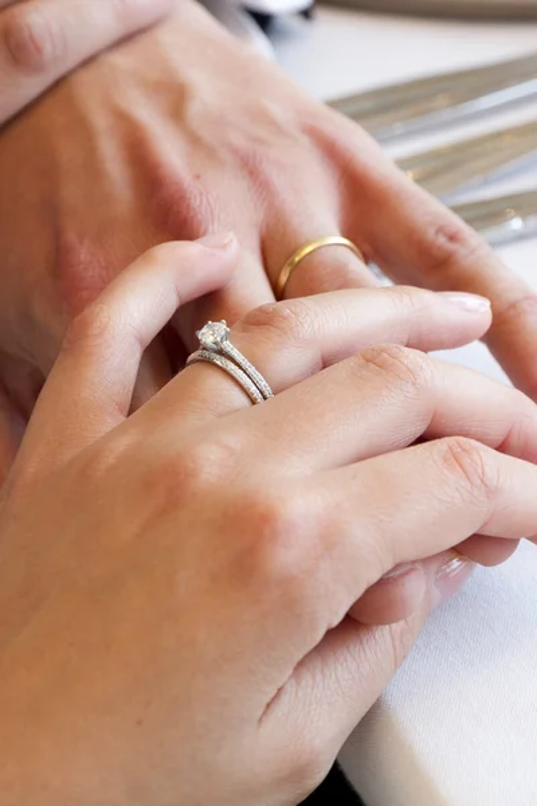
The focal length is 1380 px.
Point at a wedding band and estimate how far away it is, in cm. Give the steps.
Position in the image: (309, 251)
Edges: (274, 286), (347, 238)
Size in pixels = sqrt((347 - 274)**2 + (286 - 238)**2) = 87 px
Actual size ~ 1.9 cm
Depth = focal length * actual size / size in pixels = 1380 * 1.9 / 87 = 30.1 cm
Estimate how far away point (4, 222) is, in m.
0.33
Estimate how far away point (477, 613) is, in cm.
24.8
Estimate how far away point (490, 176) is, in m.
0.35
